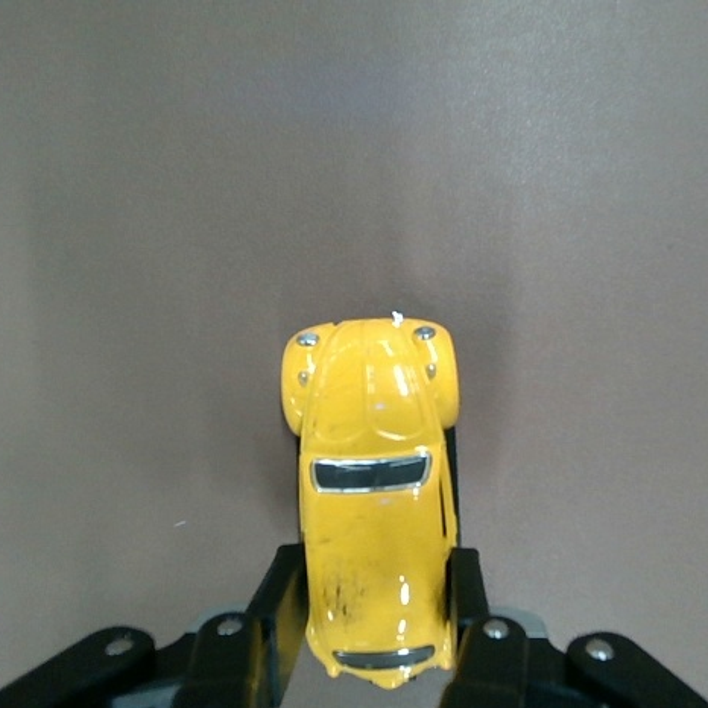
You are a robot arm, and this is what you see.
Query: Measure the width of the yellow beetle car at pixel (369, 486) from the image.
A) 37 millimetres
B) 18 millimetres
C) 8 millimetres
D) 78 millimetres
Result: A) 37 millimetres
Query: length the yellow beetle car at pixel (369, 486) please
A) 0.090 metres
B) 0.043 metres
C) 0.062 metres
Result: A) 0.090 metres
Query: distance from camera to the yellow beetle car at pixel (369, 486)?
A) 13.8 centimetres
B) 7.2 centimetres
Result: A) 13.8 centimetres
